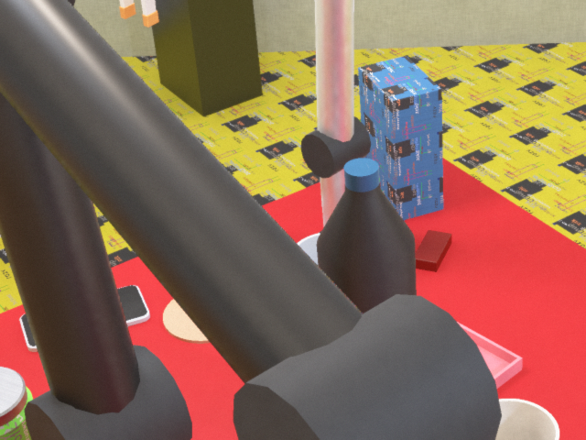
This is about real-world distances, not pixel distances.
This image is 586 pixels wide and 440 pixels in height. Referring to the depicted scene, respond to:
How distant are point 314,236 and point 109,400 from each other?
0.411 metres

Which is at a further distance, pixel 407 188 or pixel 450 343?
pixel 407 188

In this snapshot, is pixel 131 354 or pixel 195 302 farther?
pixel 131 354

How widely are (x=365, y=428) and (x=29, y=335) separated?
86.5cm

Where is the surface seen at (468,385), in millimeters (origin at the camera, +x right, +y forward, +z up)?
(90, 638, -85)

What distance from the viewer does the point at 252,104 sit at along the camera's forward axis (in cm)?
379.3

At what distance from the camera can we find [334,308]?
0.664m

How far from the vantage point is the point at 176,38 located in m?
3.702

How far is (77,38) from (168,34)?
2.997 metres

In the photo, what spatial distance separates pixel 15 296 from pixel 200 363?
1810 mm

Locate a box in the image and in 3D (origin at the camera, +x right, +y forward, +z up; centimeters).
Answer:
[404,134], at (13.2, 148.3, 10.2)

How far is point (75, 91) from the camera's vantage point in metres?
0.764

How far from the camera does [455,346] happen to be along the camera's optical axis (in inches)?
25.27

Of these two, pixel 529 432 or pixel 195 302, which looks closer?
pixel 195 302

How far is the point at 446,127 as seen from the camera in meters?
3.582

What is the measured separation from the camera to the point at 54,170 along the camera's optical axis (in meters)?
0.916

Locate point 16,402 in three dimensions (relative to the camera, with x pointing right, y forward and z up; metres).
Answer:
(-0.254, 1.148, -0.168)

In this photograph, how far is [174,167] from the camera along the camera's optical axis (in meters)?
0.722
